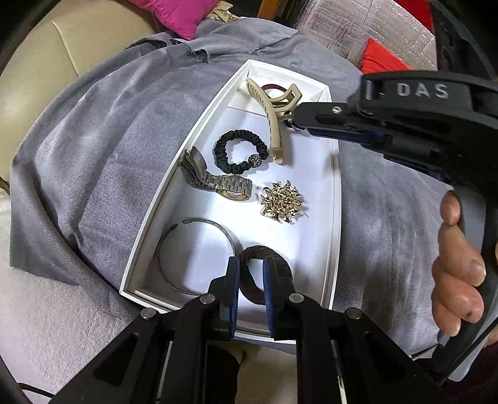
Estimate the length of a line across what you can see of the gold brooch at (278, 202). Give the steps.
Physical size: about 3.9 cm
Edge pixels: (260, 202), (303, 202)
Size in pixels = 303 - 260 = 43 px
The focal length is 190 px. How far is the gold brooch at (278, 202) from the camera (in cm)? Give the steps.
Depth = focal length * physical size / size in pixels = 190 * 3.9 / 43 = 17.2 cm
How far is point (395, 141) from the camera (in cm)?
9.8
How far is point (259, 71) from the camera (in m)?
0.24
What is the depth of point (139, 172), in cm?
16.9
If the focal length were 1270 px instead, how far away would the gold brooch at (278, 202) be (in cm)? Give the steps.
Depth = focal length * physical size / size in pixels = 1270 * 3.9 / 43 = 115.2 cm
